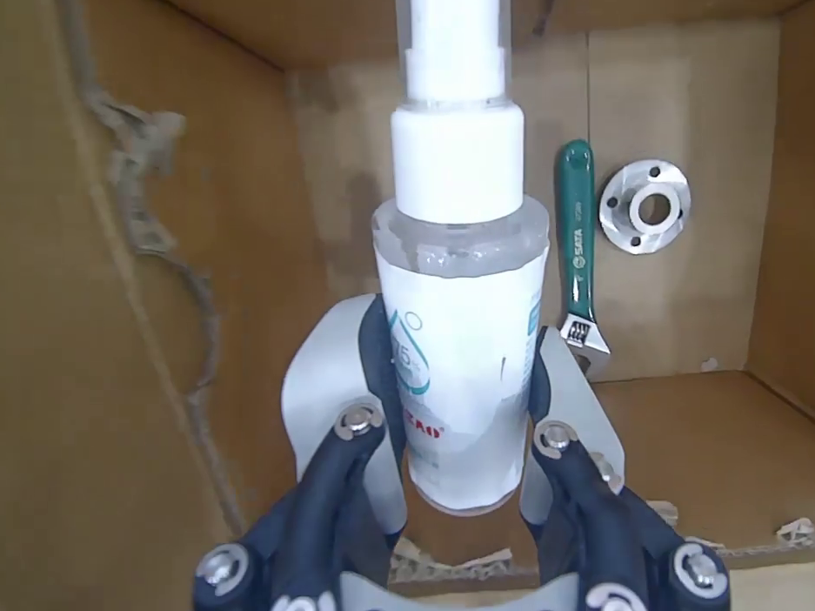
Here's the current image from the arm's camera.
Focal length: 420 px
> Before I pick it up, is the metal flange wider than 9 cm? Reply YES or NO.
NO
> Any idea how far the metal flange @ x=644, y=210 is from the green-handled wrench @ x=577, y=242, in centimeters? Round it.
5 cm
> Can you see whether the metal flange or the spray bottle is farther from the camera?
The metal flange
